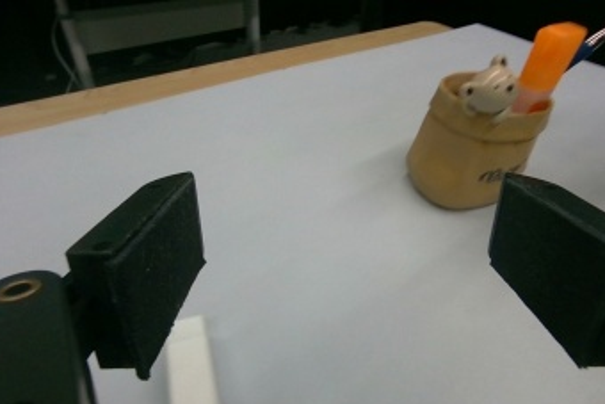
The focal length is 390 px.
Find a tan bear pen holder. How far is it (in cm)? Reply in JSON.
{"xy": [470, 146], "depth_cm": 25.1}
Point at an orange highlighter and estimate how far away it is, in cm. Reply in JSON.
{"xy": [559, 38], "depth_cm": 21.9}
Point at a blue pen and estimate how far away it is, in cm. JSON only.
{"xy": [596, 40], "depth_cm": 25.1}
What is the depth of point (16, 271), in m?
0.222
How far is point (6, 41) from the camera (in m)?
1.381
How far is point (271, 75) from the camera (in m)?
0.441
